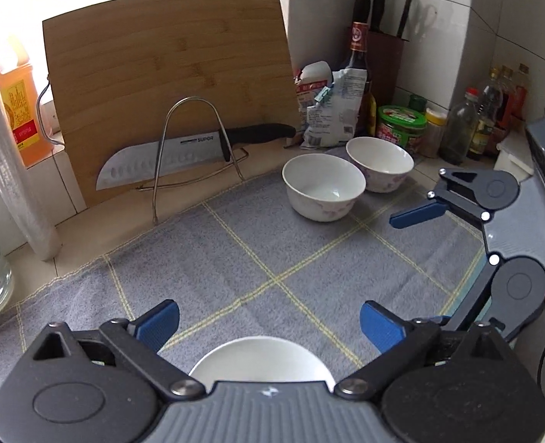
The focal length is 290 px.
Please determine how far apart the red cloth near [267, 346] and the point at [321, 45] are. Not in this picture.
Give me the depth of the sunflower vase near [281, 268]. Not in frame.
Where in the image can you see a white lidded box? White lidded box not visible.
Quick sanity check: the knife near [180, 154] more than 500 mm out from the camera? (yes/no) No.
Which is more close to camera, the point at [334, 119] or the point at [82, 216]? The point at [82, 216].
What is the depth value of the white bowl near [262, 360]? Approximately 202 mm.
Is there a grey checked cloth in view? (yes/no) Yes.
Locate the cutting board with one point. [169, 88]
